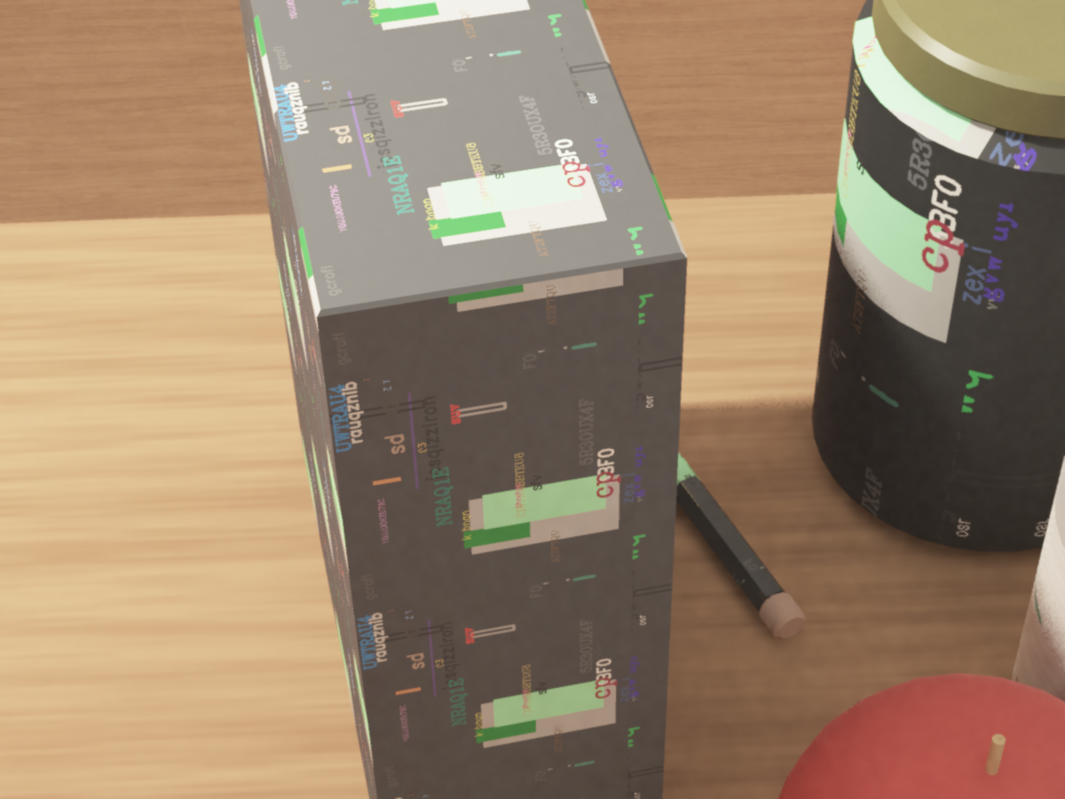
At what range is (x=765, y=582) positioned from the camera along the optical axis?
0.535 meters

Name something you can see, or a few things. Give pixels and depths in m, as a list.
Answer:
- pencil [737, 555]: 0.542 m

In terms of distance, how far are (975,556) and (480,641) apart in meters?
0.187

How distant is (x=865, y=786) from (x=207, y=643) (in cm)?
19.0

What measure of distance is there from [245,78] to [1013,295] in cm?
176.9

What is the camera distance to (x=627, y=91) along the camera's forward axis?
2149mm

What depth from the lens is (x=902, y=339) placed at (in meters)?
0.507

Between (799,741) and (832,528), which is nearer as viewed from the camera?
(799,741)

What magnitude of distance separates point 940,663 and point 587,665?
136 mm

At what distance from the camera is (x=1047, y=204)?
461 millimetres

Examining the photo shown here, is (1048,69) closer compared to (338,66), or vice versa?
(338,66)

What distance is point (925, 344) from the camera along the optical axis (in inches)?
19.79

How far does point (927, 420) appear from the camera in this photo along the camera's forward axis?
1.701 feet

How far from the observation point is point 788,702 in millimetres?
520

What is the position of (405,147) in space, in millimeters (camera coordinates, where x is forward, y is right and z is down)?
(372, -22, -44)

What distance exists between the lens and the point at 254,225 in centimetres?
64.7

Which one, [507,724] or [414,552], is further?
[507,724]

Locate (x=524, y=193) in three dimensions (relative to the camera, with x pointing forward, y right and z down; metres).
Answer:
(0.363, -0.001, -0.035)
